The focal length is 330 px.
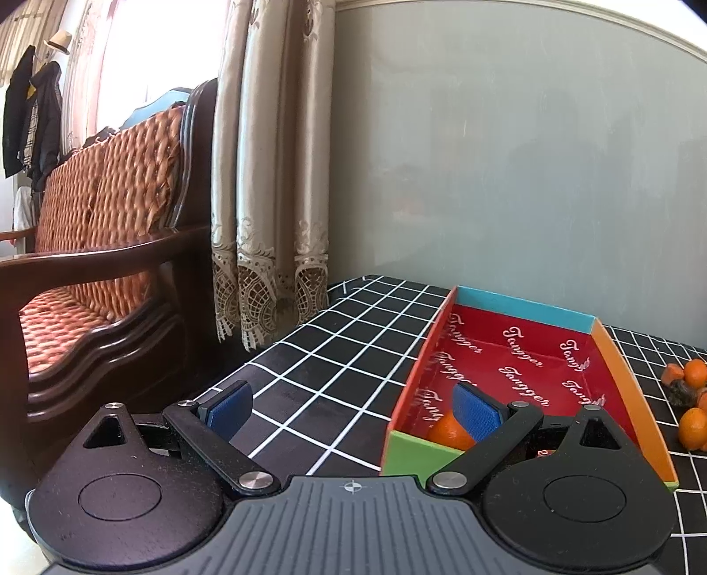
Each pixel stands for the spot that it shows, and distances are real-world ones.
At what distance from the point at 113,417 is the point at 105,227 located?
0.88m

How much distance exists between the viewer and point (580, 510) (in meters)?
0.04

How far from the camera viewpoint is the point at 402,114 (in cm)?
50.2

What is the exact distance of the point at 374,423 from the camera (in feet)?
0.75

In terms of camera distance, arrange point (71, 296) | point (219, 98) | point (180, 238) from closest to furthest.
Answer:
point (219, 98), point (180, 238), point (71, 296)

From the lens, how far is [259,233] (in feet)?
1.68

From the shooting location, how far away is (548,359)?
0.31m

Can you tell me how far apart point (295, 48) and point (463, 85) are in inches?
11.54

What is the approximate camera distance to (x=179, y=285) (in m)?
0.58

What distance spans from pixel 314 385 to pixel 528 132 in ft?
1.60

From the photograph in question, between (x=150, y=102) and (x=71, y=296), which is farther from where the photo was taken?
(x=71, y=296)

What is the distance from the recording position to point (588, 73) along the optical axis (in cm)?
32.8

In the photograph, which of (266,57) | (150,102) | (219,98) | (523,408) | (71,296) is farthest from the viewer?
(71,296)

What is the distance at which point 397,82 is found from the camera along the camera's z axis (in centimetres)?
48.5

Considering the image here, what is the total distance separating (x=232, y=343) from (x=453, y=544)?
2.003 ft

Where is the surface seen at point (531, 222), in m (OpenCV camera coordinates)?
(0.288, -0.133, 0.464)

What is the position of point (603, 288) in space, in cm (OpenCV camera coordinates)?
(41.7, -2.7, 43.2)

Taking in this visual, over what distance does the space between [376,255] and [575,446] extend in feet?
1.83

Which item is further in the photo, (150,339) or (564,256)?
(150,339)

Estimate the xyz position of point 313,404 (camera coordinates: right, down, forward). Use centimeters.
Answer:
(-3.1, 7.7, 24.6)

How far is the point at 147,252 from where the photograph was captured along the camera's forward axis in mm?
469

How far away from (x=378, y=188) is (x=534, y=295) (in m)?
0.33
